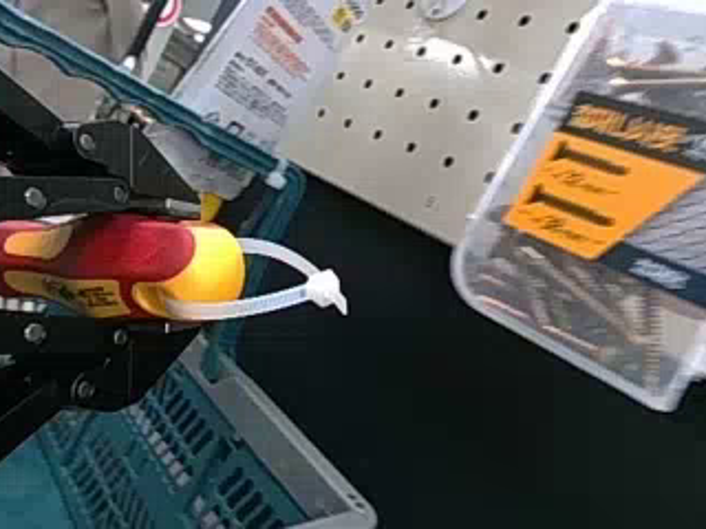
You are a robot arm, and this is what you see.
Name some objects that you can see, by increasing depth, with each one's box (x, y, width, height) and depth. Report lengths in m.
- white product package: [174, 0, 192, 152]; 0.235 m
- white zip tie: [265, 159, 24, 31]; 0.249 m
- teal plastic basket: [38, 366, 269, 163]; 0.264 m
- beige pegboard panel: [280, 0, 316, 242]; 0.285 m

